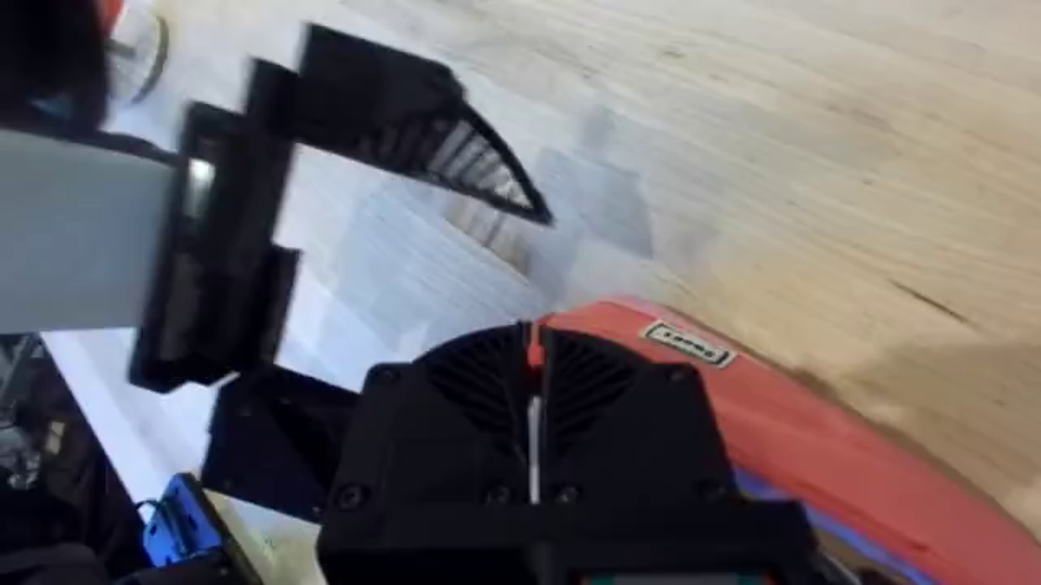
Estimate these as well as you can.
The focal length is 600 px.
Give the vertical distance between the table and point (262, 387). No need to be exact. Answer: 15 centimetres
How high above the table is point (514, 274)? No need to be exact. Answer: 0 centimetres
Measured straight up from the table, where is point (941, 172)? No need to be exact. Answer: 0 centimetres
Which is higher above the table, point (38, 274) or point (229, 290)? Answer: point (38, 274)
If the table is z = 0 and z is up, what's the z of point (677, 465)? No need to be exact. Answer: 20 centimetres
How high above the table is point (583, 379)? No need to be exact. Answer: 18 centimetres
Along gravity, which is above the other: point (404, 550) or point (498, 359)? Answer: point (404, 550)
